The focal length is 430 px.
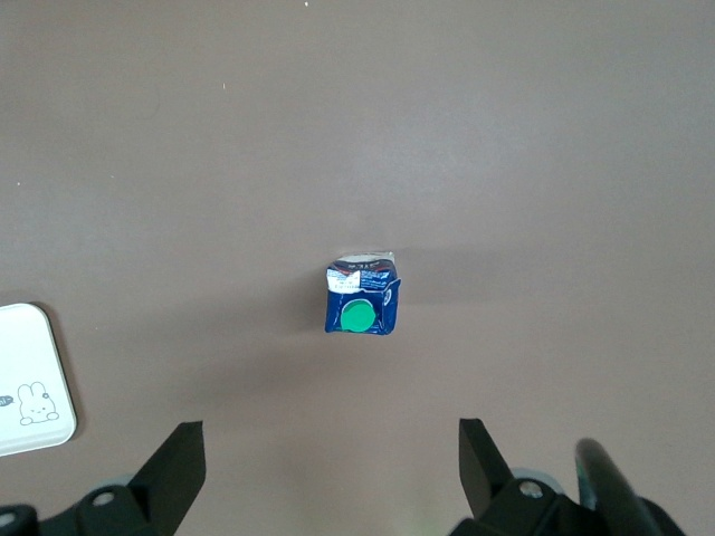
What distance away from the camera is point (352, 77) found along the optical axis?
0.592 m

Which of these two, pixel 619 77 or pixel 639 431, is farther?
pixel 639 431

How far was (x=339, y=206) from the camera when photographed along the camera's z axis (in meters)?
0.614

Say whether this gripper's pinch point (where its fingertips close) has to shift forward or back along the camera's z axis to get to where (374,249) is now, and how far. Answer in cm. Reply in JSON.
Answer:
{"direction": "forward", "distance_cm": 45.8}

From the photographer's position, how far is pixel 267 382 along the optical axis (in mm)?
647

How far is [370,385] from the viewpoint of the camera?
647mm

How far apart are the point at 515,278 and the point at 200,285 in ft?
1.502

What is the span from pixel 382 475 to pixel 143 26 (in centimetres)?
73.4

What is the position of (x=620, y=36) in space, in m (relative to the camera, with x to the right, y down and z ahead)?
(0.354, -0.318, 0.582)

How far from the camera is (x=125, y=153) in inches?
23.88

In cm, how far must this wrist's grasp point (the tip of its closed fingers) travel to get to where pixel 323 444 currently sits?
53.9

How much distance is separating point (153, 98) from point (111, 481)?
583 millimetres

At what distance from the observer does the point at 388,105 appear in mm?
597

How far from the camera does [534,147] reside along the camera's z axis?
60.2 cm

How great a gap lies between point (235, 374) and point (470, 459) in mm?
566

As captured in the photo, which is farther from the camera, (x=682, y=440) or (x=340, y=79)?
(x=682, y=440)

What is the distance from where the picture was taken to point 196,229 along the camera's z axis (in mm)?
619

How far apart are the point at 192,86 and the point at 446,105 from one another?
13.86 inches

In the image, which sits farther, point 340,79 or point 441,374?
point 441,374

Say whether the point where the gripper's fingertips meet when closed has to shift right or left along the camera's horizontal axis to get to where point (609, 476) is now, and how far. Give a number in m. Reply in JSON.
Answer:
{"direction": "right", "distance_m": 0.103}

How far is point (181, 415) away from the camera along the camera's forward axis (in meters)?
0.654

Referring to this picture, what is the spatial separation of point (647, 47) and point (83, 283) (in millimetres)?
862

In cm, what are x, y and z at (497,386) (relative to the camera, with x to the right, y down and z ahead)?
(20.6, 17.6, 64.6)

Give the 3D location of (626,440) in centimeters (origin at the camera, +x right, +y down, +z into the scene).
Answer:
(40.7, 26.2, 65.5)

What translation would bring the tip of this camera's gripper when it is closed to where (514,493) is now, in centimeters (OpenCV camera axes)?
(4.9, -0.5, -5.8)
